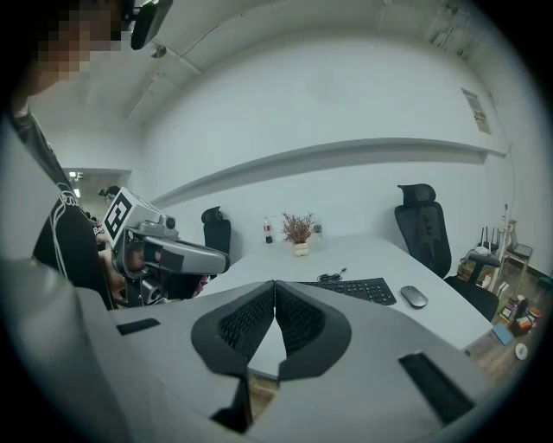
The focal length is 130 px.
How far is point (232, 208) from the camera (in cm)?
131.0
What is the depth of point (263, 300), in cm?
9.4
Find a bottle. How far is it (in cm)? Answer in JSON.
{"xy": [268, 229], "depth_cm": 116.3}
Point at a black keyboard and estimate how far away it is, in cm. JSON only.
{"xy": [373, 290], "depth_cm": 33.7}
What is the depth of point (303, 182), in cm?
106.7
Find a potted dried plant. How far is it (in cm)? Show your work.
Location: (296, 228)
Endpoints: (284, 234), (311, 234)
Apparent size = 311 - 284 = 27 px
Physical size ~ 16.2 cm
Distance from the camera = focal length * physical size / apparent size = 130 * 16.2 / 27 = 78.0 cm
